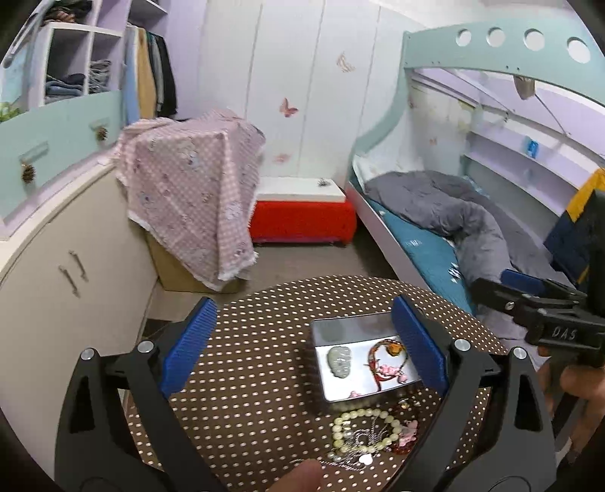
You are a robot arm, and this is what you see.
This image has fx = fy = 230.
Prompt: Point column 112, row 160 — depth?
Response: Approximately 0.6 meters.

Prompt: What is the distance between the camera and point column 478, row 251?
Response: I'd say 0.8 meters.

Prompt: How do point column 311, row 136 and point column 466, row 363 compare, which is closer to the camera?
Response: Going with point column 466, row 363.

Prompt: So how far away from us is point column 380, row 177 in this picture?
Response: Estimated at 1.4 meters.

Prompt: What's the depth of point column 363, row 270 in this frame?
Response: I'd say 1.5 meters.

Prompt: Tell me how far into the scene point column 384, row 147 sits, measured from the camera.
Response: That's 1.6 meters.

